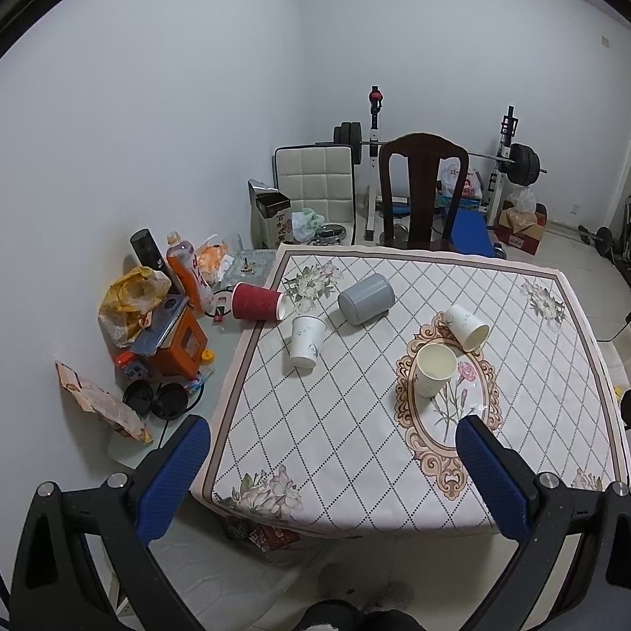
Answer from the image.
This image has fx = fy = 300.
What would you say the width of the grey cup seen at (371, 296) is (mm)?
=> 78 mm.
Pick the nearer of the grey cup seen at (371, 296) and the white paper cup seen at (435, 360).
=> The white paper cup.
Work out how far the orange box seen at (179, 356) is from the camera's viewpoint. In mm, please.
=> 539 mm.
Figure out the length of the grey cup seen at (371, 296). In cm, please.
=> 12.0 cm.
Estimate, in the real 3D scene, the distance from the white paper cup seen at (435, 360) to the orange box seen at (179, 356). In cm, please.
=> 48.6 cm.
